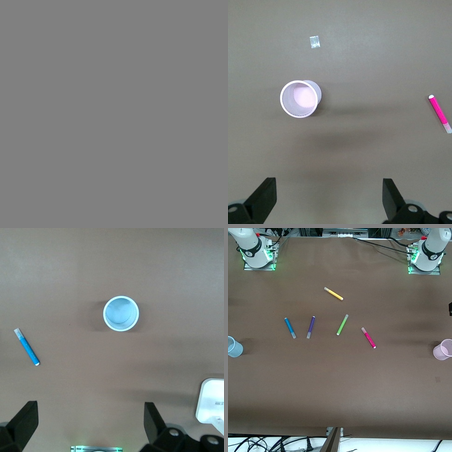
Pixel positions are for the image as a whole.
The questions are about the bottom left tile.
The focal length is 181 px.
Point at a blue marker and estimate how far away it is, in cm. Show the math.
Pixel: (26, 347)
Endpoints: (15, 328), (38, 365)
Apparent span = sqrt((38 - 15)**2 + (365 - 328)**2) = 44 px
True span ~ 13.4 cm
Distance from the camera = focal length * true span / apparent span = 181 * 13.4 / 44 = 55.1 cm
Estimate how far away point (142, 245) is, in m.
0.508
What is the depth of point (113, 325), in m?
0.540
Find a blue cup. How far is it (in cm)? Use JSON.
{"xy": [120, 312], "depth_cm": 54.9}
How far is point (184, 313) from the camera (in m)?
0.553
